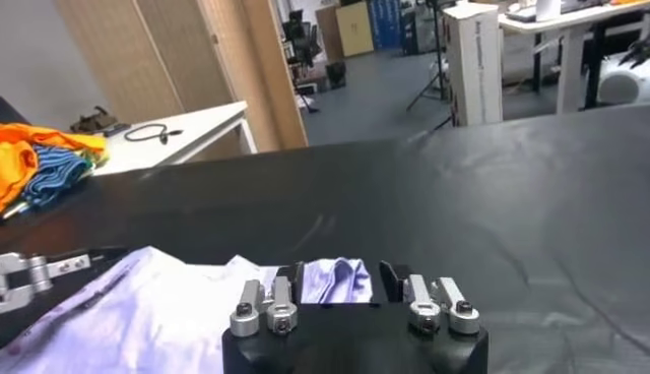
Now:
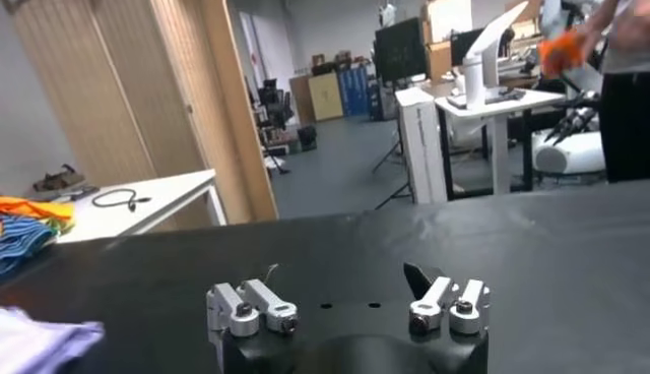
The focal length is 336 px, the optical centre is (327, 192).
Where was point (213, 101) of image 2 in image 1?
[239, 30]
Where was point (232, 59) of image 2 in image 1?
out of view
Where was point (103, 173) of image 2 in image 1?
[133, 114]
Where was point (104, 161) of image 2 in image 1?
[133, 99]
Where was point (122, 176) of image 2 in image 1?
[152, 114]
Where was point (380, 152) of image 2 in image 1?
[415, 88]
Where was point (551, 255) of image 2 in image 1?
out of view
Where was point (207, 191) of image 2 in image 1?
[239, 125]
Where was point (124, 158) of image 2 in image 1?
[152, 96]
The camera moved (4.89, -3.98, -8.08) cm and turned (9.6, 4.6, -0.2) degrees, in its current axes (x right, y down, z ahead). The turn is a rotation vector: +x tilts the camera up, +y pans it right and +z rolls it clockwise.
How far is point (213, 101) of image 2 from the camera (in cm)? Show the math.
In image 1: (239, 30)
Lens distortion: small
Without the rotation = (239, 30) rotated by (-9.6, -4.6, 0.2) degrees = (217, 92)
Disparity in y = 92 − 101 = -9 px, too small to triangulate
Depth by eye ≈ 227.8 cm
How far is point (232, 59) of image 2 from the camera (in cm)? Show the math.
In image 1: out of view, so can't triangulate
Depth by eye ≈ 218.1 cm
